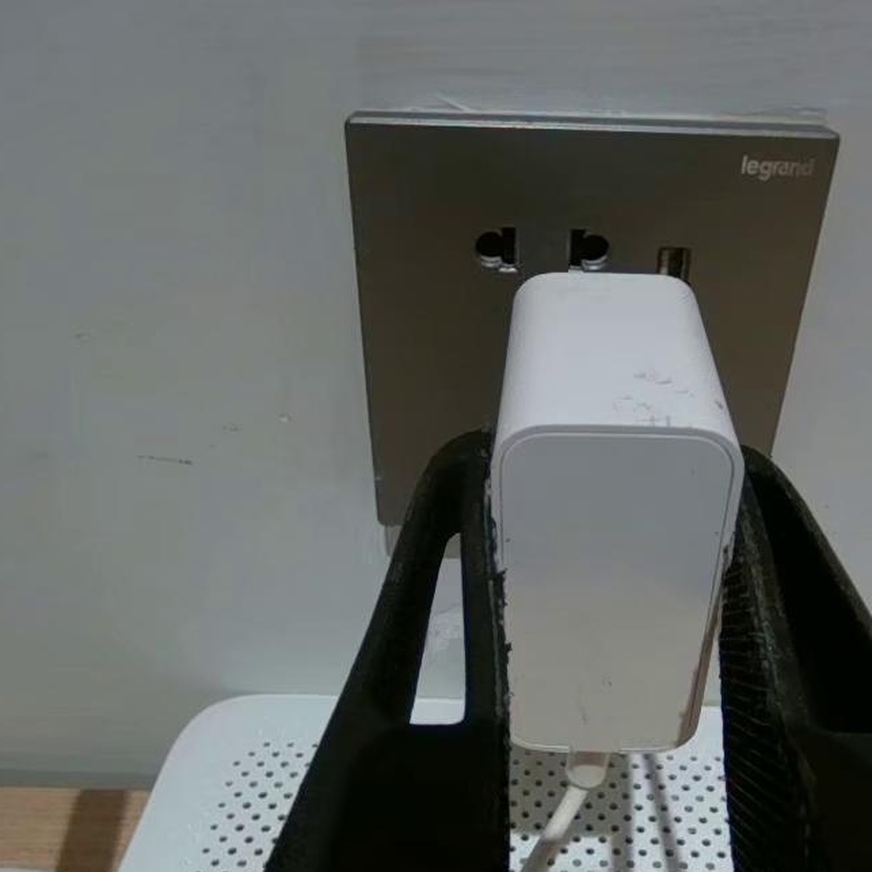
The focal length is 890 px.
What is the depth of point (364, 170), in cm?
15.3
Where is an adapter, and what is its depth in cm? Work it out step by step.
Pixel: (612, 543)
Opposite edges: (491, 507), (734, 518)
Size in the image = √((734 - 491)² + (518 - 507)²) = 243 px
Actual size ≈ 2.9 cm
Depth = focal length · actual size / size in the image = 890 · 2.9 / 243 = 10.6 cm
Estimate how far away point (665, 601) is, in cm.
11.5
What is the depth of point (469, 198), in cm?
15.6
